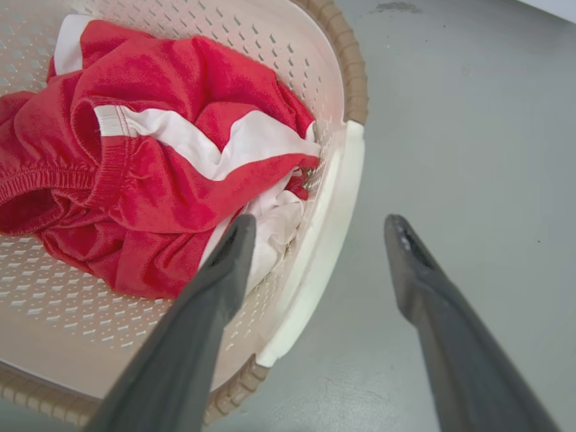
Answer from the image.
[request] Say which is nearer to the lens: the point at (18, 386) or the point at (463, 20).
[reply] point at (18, 386)
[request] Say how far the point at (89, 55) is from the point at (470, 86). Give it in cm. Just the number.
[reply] 35.5
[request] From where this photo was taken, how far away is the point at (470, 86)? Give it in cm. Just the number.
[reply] 31.0
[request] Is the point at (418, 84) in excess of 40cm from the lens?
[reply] no
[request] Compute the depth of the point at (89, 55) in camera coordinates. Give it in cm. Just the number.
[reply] 28.7
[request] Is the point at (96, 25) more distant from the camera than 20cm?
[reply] yes
